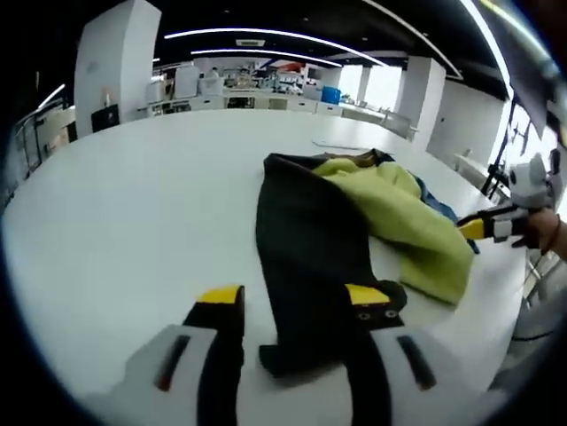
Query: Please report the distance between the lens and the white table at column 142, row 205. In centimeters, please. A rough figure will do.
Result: 19 cm from the camera.
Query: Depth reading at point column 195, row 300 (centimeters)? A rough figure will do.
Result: Approximately 12 cm.
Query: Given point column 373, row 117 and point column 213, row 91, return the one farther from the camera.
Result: The farther one is point column 373, row 117.
